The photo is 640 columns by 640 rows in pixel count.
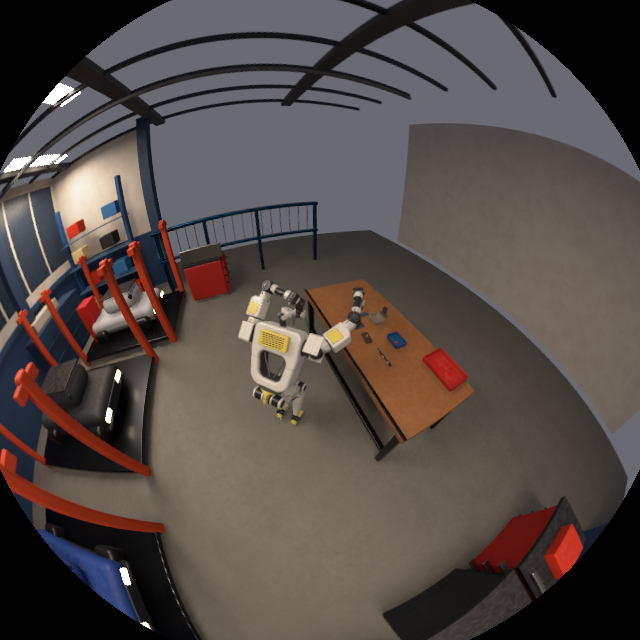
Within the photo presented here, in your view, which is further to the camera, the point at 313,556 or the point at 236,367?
the point at 236,367

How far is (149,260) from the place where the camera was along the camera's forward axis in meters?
4.28

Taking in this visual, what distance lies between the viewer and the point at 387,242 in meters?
6.93

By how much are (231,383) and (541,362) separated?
5727 mm

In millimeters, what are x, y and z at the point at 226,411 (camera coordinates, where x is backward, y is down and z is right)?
(-2256, 1114, -1139)

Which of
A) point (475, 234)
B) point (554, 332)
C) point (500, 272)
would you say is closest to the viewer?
point (554, 332)

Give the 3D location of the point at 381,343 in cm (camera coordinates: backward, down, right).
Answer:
(-200.7, 22.9, 59.9)

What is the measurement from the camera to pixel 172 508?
1.21 metres

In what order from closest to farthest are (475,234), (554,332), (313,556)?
(313,556) < (554,332) < (475,234)

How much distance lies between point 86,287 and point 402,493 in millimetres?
8094

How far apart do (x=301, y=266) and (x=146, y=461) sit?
198.91 inches

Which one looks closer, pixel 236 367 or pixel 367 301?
pixel 367 301

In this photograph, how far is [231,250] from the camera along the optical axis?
20.798ft

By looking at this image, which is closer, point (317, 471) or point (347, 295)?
point (317, 471)

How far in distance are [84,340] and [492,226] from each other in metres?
10.20

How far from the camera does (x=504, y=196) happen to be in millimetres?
2981

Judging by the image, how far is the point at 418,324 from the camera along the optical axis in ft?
11.57

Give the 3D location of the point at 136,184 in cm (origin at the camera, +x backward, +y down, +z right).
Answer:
(-298.9, -325.8, -441.3)

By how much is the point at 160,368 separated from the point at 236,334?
1434mm

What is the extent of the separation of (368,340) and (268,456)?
160.1 centimetres

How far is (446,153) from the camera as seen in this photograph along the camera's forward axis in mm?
3874

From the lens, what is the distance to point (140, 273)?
7.243ft

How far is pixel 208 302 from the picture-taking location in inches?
158.65
